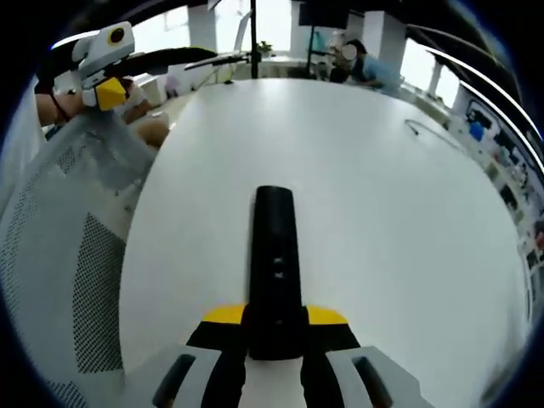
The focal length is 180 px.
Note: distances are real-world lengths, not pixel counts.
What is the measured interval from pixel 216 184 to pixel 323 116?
0.933 ft

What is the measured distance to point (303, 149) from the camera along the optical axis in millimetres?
247

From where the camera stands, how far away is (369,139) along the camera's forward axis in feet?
0.93

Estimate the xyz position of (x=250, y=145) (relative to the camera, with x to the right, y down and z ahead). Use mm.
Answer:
(-33, -108, 249)

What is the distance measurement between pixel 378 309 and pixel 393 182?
18.3 cm

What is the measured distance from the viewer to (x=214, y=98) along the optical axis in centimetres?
41.1

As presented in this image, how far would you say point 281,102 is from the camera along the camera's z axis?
0.38m

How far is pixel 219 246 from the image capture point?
0.515ft

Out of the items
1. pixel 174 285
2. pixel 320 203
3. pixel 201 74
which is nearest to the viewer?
pixel 174 285

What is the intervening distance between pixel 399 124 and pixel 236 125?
45.7cm

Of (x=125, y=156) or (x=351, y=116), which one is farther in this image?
(x=351, y=116)

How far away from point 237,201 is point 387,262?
166mm

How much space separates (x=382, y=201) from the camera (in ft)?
0.63

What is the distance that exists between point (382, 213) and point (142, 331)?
10.87 inches

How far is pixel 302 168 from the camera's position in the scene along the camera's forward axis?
0.22 meters

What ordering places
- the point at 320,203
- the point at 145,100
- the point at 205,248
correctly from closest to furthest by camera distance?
the point at 205,248
the point at 320,203
the point at 145,100

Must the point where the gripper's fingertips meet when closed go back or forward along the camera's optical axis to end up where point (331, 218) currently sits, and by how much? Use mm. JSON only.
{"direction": "forward", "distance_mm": 49}

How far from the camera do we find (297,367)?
99 millimetres

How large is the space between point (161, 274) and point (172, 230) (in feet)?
0.15

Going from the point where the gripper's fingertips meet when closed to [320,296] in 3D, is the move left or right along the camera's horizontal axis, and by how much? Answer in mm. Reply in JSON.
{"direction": "right", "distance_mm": 27}

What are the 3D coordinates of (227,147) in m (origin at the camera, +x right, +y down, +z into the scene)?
(-0.068, -0.107, 0.248)

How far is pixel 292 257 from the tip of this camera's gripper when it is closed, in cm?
2.7

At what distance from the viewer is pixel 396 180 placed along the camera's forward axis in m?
0.22

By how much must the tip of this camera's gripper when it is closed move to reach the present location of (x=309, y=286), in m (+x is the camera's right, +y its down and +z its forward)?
(0.019, -0.001, 0.010)

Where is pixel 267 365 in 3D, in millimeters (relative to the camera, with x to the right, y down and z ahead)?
(-4, 107, 100)

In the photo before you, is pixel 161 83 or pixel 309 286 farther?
pixel 161 83
